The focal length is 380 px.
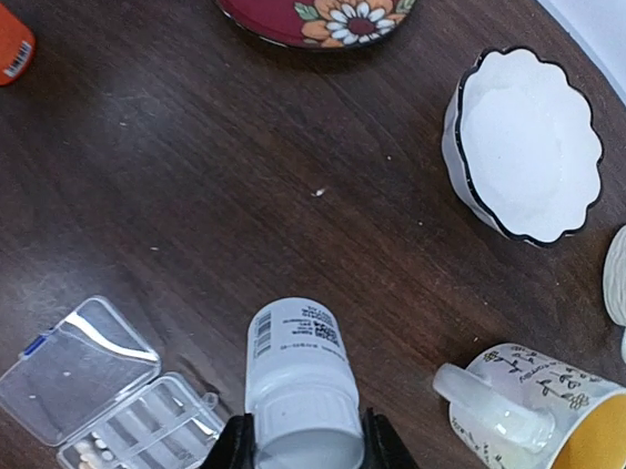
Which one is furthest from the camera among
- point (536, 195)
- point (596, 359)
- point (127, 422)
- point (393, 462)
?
point (596, 359)

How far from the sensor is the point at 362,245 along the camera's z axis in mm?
246

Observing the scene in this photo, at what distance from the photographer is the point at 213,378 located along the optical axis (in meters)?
0.233

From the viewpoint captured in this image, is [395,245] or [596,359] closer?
[395,245]

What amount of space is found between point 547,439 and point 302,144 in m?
0.226

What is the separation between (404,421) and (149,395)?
18.4 centimetres

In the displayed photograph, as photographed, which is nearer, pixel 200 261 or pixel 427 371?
pixel 200 261

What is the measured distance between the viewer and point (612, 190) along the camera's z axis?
11.07 inches

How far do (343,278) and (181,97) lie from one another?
0.532ft

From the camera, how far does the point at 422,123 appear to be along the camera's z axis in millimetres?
252

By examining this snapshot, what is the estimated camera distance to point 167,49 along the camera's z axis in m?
0.227

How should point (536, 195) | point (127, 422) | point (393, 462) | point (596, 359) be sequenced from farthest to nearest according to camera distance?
point (596, 359) → point (536, 195) → point (127, 422) → point (393, 462)

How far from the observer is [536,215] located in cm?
23.7

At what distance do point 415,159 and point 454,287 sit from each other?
9.5 centimetres

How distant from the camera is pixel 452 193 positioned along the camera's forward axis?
0.255m

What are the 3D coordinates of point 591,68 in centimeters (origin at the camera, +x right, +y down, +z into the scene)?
(28.2, -16.6, 28.3)

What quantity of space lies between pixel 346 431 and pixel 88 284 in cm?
21.4

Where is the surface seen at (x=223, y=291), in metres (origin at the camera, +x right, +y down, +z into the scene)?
(-0.057, 0.036, 0.234)

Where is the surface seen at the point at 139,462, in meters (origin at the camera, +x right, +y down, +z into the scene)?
(-0.126, 0.169, 0.221)

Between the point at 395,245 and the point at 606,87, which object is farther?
the point at 606,87

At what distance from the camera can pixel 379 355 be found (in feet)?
0.816

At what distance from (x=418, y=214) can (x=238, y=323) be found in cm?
14.1

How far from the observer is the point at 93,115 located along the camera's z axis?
22.1 cm
